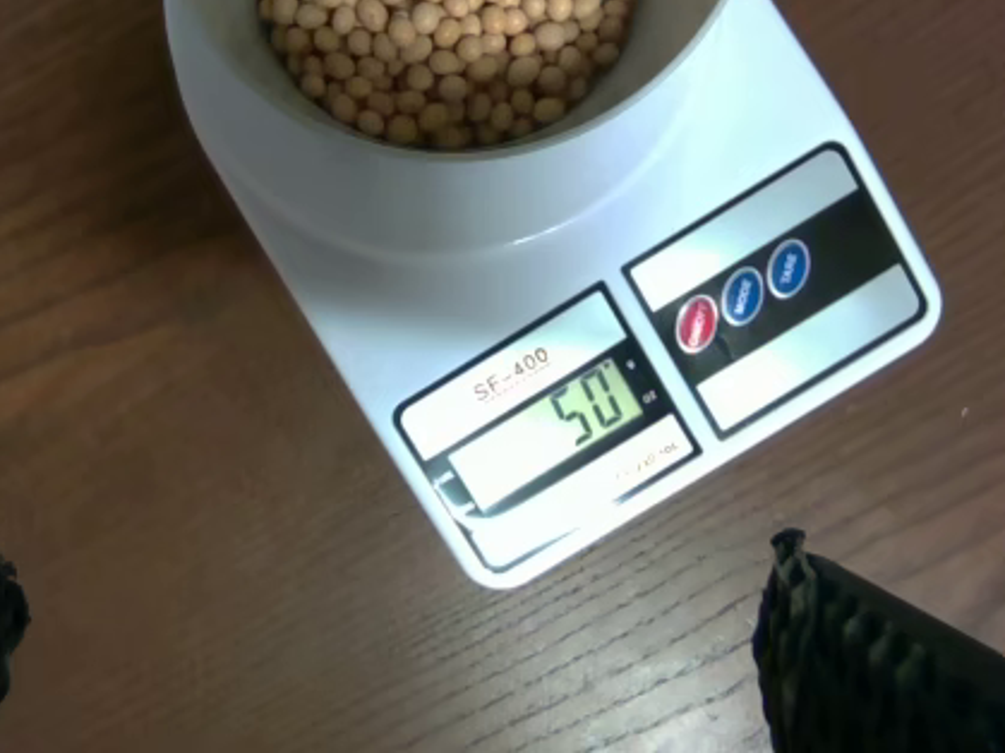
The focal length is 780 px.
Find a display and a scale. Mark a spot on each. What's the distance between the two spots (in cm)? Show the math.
Display: at (572, 418), depth ≈ 21.1 cm
Scale: at (584, 356), depth ≈ 21.0 cm
Difference across the image ≈ 1.7 cm
Depth difference = 21.1 - 21.0 = 0.1 cm
Straight-line distance = √(difference across the image² + depth difference²) = √(1.7² + 0.1²) = 1.7 cm
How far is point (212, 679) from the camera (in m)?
0.23
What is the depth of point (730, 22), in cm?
20.8
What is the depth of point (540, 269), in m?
0.21
